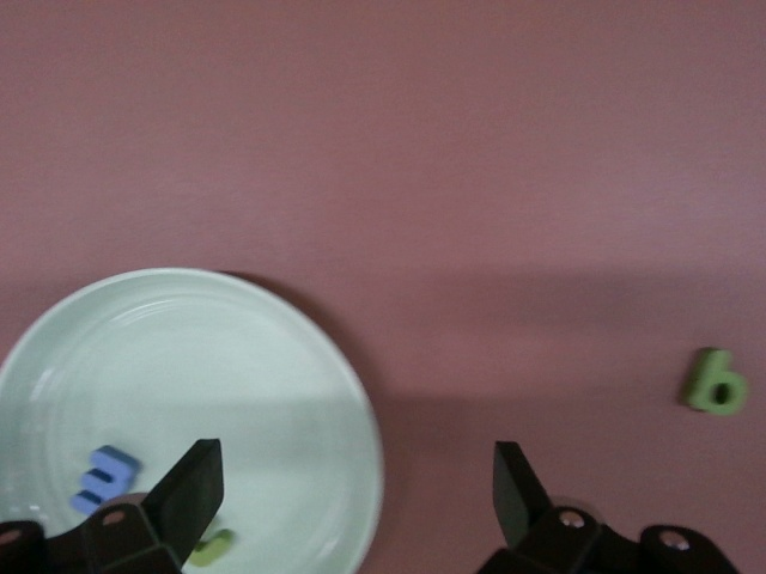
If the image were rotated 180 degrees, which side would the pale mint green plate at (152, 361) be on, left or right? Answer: right
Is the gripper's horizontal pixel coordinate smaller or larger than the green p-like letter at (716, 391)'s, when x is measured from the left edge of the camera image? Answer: smaller
